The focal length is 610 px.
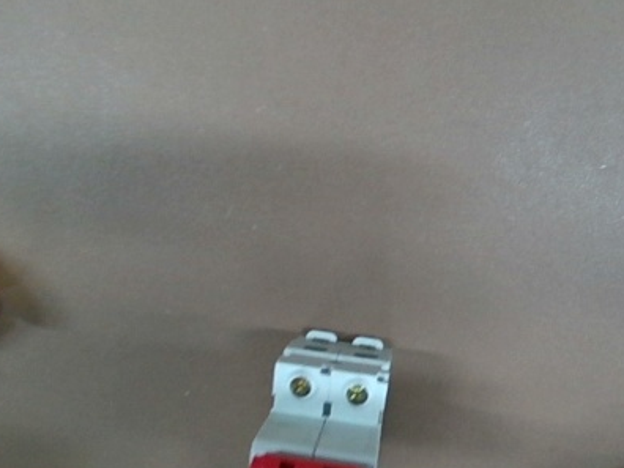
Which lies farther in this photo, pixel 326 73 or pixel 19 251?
pixel 19 251

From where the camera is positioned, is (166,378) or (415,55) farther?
(166,378)

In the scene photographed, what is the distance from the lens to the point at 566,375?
21.1 cm

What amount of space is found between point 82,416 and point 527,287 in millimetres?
178

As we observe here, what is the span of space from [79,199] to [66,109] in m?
0.032

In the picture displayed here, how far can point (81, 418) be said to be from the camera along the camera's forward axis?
245 millimetres

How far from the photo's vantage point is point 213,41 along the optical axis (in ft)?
0.726

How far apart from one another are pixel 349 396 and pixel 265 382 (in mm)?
53

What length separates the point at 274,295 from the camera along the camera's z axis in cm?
22.7

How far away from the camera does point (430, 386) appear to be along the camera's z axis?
0.722 ft

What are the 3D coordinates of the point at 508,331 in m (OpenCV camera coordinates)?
(0.071, 0.035, 0.213)

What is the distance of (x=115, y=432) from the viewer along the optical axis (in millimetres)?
243

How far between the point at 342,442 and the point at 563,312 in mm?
94

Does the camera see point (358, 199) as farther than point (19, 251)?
No

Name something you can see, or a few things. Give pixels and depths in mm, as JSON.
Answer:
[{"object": "circuit breaker", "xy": [319, 465], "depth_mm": 163}]

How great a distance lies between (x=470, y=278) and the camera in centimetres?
21.4

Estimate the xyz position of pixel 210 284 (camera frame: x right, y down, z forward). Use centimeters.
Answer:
(-3.7, 1.9, 23.0)

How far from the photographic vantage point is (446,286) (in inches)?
8.49
